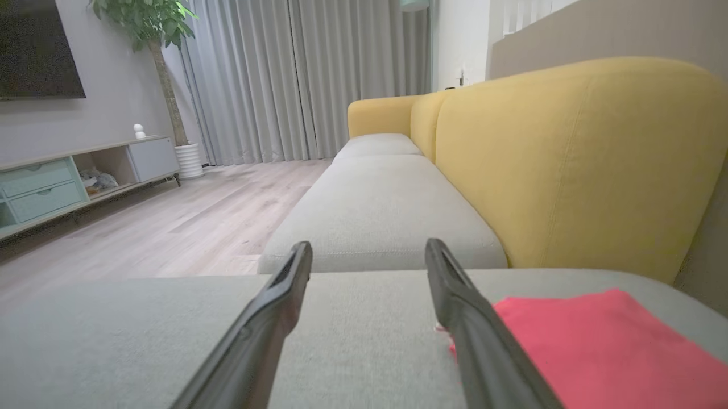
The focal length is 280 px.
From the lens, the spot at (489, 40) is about 1.481 meters away.
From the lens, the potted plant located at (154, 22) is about 2.467 meters away.
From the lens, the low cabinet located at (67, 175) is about 1.727 meters away.
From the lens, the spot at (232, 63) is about 3.283 meters away.
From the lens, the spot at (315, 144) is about 3.626 meters away.
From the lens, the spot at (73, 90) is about 1.985 meters away.
